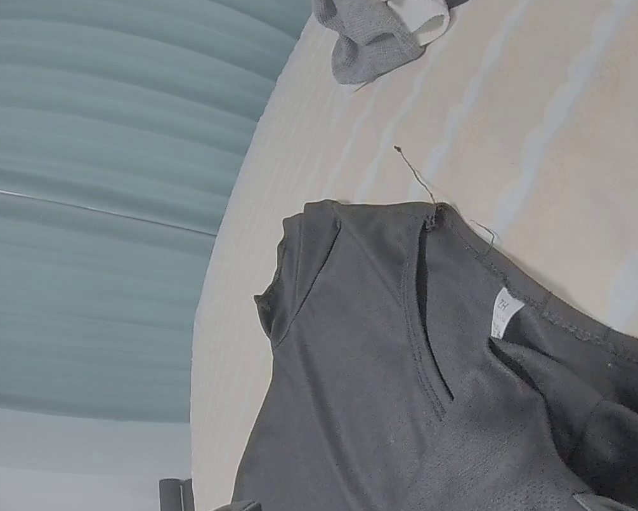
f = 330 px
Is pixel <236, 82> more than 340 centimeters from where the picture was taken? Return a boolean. false
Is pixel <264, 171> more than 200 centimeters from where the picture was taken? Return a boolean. false
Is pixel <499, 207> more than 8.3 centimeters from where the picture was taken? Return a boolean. true
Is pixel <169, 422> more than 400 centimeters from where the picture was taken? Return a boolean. false
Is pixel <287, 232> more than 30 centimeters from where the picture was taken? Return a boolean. true
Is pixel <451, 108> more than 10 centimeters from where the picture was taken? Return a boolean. true
